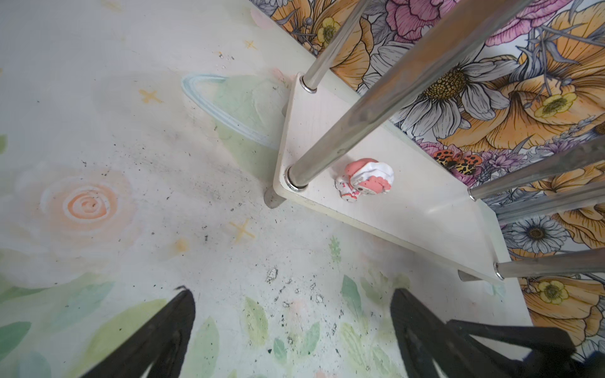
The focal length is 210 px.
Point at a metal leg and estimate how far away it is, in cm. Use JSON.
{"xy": [475, 17], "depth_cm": 9.9}
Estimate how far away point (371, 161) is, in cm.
22.7
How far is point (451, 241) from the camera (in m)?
0.361
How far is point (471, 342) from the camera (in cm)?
19.4
